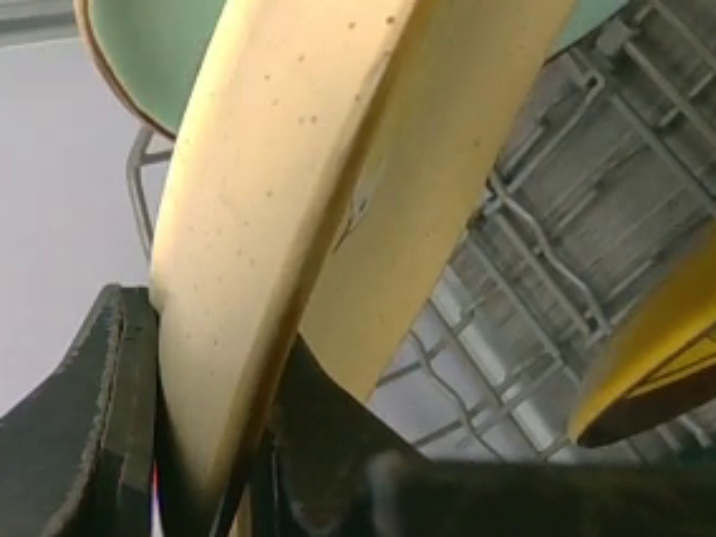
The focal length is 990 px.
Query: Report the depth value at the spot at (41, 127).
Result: Roughly 0.442m.
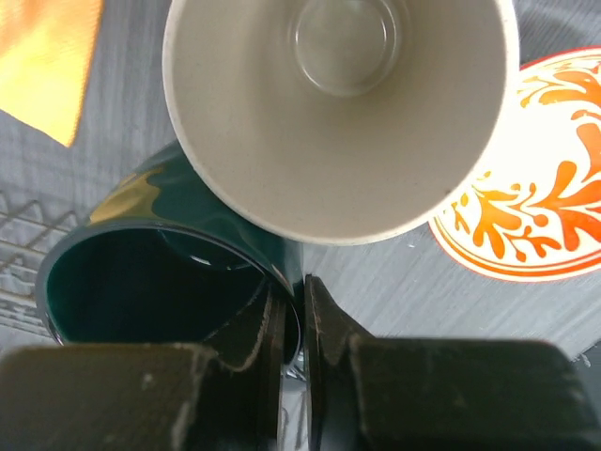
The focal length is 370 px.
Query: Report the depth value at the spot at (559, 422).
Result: Roughly 0.030m.
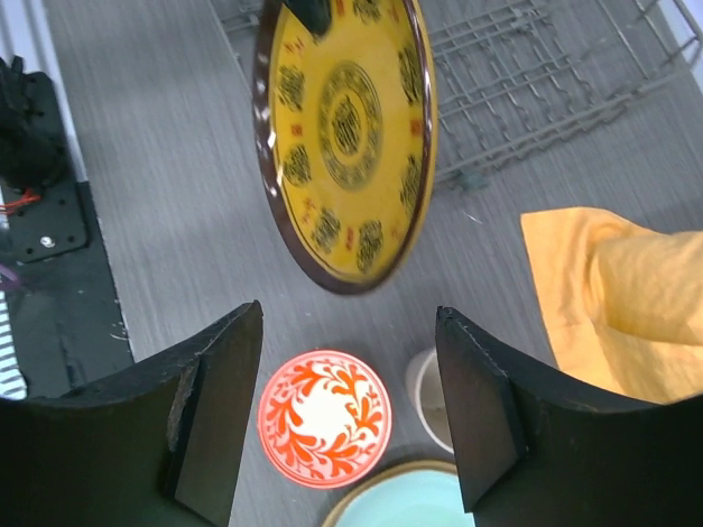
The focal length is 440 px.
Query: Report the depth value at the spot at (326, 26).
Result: Roughly 0.189m.
